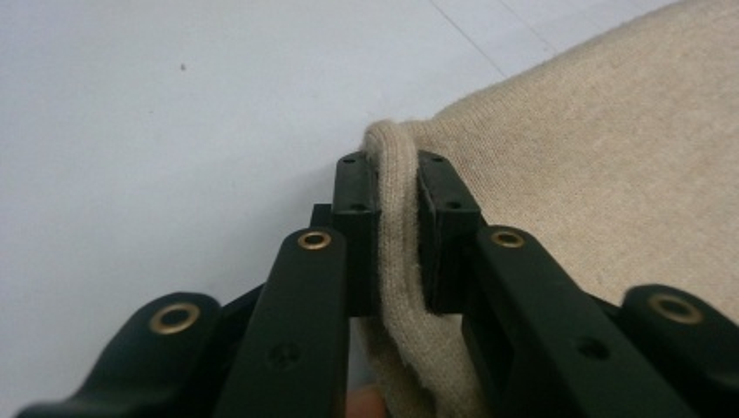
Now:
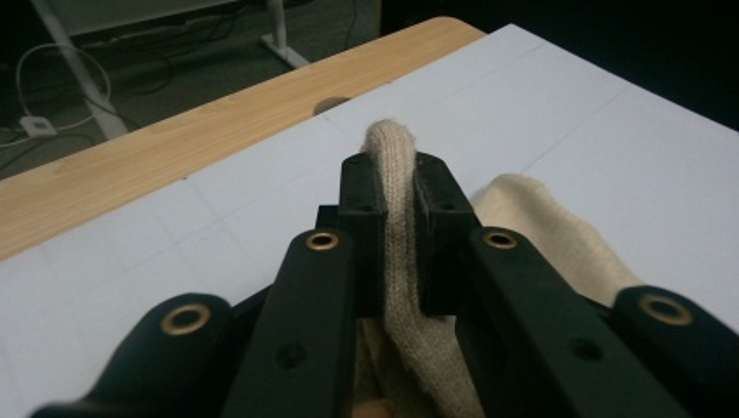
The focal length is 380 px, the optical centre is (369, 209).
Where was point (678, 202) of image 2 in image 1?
out of view
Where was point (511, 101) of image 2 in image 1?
out of view
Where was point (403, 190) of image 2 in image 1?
moved
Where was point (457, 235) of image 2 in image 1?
on the gripper
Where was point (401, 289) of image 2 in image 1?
moved
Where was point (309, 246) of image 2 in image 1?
on the gripper
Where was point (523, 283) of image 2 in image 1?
on the gripper
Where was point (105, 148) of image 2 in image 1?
out of view
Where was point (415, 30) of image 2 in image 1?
out of view
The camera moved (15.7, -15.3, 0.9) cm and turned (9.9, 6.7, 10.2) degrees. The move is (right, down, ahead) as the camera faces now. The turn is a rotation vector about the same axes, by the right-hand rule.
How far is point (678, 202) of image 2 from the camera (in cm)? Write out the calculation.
In image 1: out of view, so can't triangulate
Estimated depth: about 28.7 cm
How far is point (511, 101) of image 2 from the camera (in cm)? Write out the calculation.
In image 1: out of view, so can't triangulate
Estimated depth: about 36.1 cm
